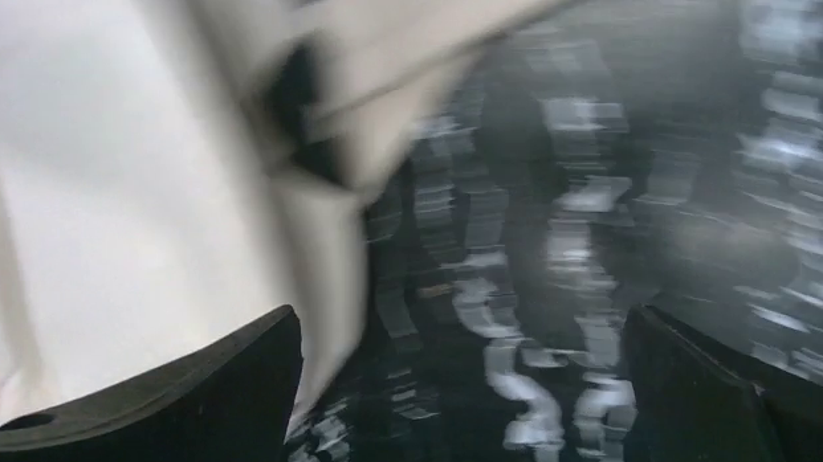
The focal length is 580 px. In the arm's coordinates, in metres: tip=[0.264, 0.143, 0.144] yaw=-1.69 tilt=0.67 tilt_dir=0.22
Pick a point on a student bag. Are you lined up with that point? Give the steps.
Student bag: at (84, 159)
Spot straight below the gripper: (524, 215)
Error right in the picture ~ -0.170 m
Error up in the picture ~ 0.032 m
Picture right, in the arm's axes = (cos(yaw), sin(yaw)) = (cos(-1.69), sin(-1.69)) = (-0.119, -0.993)
Picture up, in the arm's axes = (-sin(yaw), cos(yaw)) = (0.993, -0.119)
Move = error right * picture right + error up * picture up = -0.170 * (-0.119, -0.993) + 0.032 * (0.993, -0.119) = (0.052, 0.165) m
Goal = tip + move = (0.264, 0.143) + (0.052, 0.165) = (0.316, 0.308) m
Distance to move = sqrt(0.052**2 + 0.165**2) = 0.173 m
Lined up (within 0.02 m)? 0.173 >= 0.02, so no
